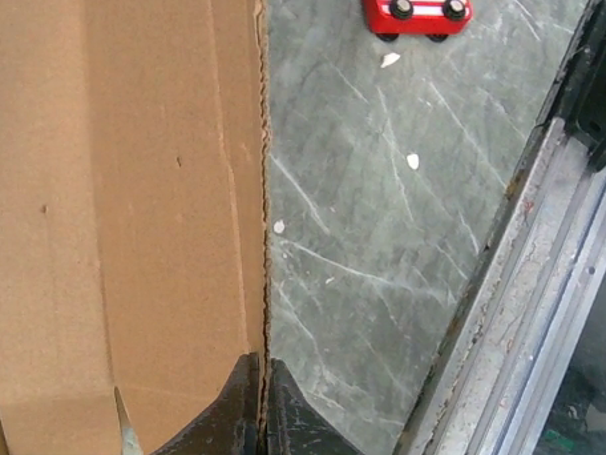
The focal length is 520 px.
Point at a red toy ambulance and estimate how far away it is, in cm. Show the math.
Pixel: (432, 8)
Endpoints: (364, 11), (472, 11)
Size in pixels = 472 - 364 = 108 px
True size ~ 7.3 cm
Depth = focal length * true size / size in pixels = 520 * 7.3 / 108 = 35.1 cm
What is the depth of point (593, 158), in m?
0.38
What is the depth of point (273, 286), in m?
0.32
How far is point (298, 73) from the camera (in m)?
0.34
